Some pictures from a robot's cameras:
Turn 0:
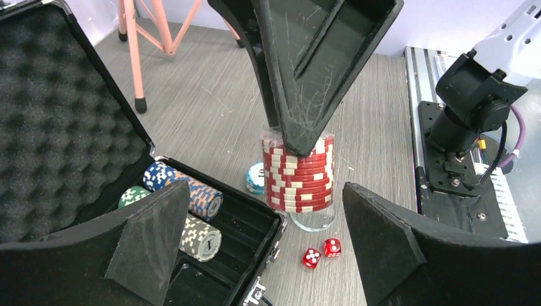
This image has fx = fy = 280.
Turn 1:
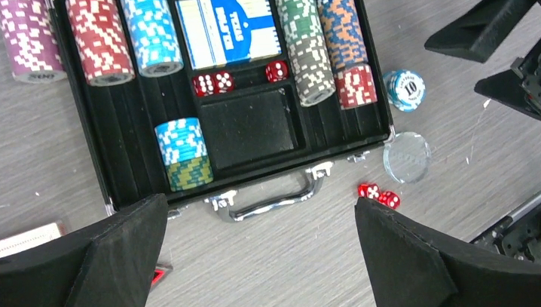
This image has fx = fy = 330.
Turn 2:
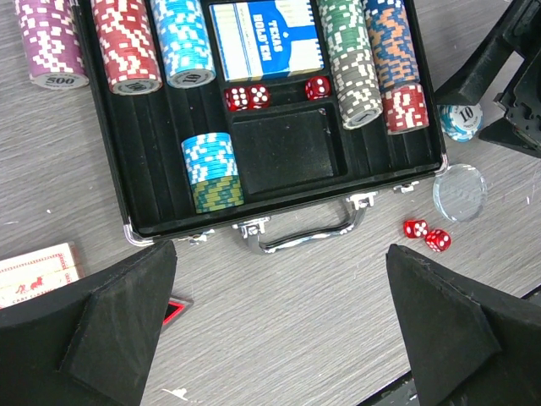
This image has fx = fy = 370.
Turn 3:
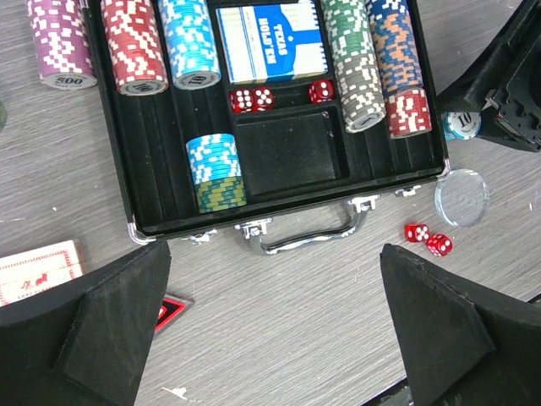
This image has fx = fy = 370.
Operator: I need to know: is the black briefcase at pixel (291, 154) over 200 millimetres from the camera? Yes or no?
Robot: Yes.
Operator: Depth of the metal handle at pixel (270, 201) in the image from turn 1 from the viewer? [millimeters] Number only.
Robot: 345
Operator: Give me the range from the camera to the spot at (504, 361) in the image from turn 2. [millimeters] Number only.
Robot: 68
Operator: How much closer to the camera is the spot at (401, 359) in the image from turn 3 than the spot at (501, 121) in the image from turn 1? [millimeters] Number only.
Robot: 82
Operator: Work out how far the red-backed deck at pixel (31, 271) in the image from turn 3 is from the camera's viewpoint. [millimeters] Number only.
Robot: 283
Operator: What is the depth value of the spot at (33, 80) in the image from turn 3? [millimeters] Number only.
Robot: 305
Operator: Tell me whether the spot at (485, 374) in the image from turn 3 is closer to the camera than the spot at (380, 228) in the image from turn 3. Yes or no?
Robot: Yes.
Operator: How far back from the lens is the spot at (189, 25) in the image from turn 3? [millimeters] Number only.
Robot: 286
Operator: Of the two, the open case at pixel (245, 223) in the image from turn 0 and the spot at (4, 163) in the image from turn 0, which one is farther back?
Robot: open case at pixel (245, 223) in the image from turn 0
